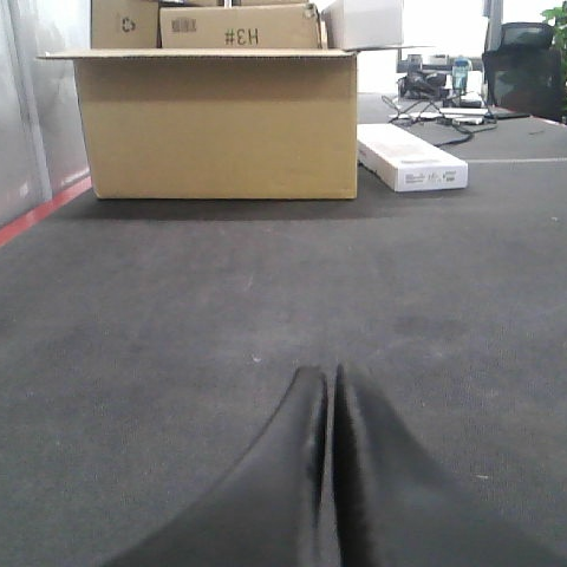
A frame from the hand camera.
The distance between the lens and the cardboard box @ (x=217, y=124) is 0.948 meters.
